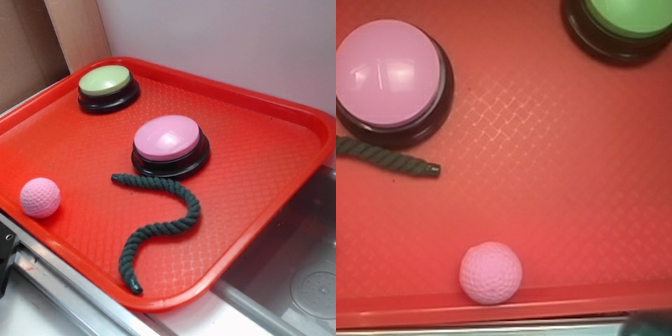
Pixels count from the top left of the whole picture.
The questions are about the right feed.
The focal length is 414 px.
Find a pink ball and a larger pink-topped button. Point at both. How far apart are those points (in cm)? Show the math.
Pink ball: pixel (491, 270), depth ≈ 26.8 cm
Larger pink-topped button: pixel (386, 72), depth ≈ 26.1 cm
Gap in the image plane ≈ 14.3 cm
Depth gap = 26.8 - 26.1 = 0.7 cm
Straight-line distance = sqrt(gap in the image plane^2 + depth gap^2) = sqrt(14.3^2 + 0.7^2) = 14.3 cm
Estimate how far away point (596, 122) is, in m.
0.29
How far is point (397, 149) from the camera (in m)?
0.29
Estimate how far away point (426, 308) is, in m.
0.28
